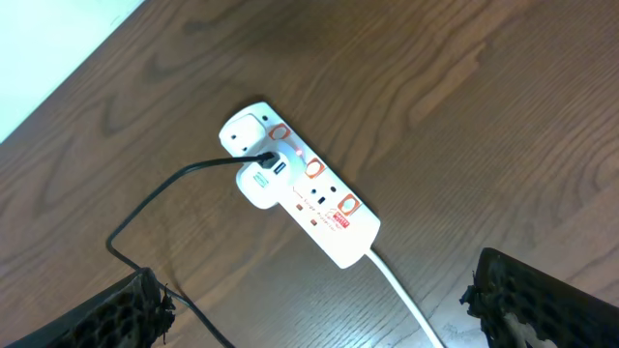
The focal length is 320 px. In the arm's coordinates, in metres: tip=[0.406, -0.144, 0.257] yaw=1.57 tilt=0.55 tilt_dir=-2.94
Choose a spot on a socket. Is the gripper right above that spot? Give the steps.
Socket: at (322, 203)
Where the gripper would land: (335, 229)
Error right in the image ≈ -0.013 m
Error up in the image ≈ 0.028 m
Image right, in the arm's axes = (cos(yaw), sin(yaw)) = (cos(1.57), sin(1.57)) = (0.001, 1.000)
Image up, in the arm's axes = (-sin(yaw), cos(yaw)) = (-1.000, 0.001)
Move = error right × image right + error up × image up = -0.013 × (0.001, 1.000) + 0.028 × (-1.000, 0.001) = (-0.028, -0.013) m
Goal = tip + move = (0.406, -0.144) + (-0.028, -0.013) = (0.378, -0.157) m
Distance to move = √((-0.028)² + (-0.013)²) = 0.031 m
Lined up (within 0.02 m)? 0.031 ≥ 0.02, so no
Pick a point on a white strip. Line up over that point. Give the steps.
White strip: at (305, 193)
Where the gripper would land: (335, 229)
Error right in the image ≈ -0.032 m
Error up in the image ≈ 0.038 m
Image right, in the arm's axes = (cos(yaw), sin(yaw)) = (cos(1.57), sin(1.57)) = (0.001, 1.000)
Image up, in the arm's axes = (-sin(yaw), cos(yaw)) = (-1.000, 0.001)
Move = error right × image right + error up × image up = -0.032 × (0.001, 1.000) + 0.038 × (-1.000, 0.001) = (-0.038, -0.032) m
Goal = tip + move = (0.406, -0.144) + (-0.038, -0.032) = (0.368, -0.176) m
Distance to move = √((-0.038)² + (-0.032)²) = 0.050 m
Already lined up (within 0.02 m)? 0.050 ≥ 0.02, so no
